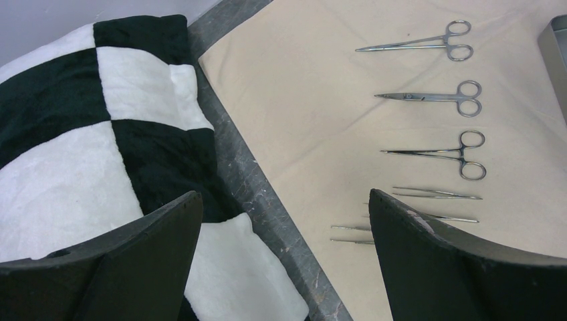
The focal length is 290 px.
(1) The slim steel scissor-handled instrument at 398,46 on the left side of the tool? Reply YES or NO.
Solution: NO.
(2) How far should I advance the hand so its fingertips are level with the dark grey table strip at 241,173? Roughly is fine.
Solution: Along the gripper's pointing direction, the dark grey table strip at 241,173 lies ahead of the fingertips by 19 centimetres.
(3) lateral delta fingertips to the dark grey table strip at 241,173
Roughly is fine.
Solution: The lateral move that lines the hand up with the dark grey table strip at 241,173 is 7 centimetres left.
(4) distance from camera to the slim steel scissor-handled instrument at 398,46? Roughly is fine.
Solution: The range from the camera to the slim steel scissor-handled instrument at 398,46 is 43 centimetres.
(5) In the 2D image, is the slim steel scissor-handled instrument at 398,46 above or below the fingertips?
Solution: In the 2D image, the slim steel scissor-handled instrument at 398,46 is above the fingertips.
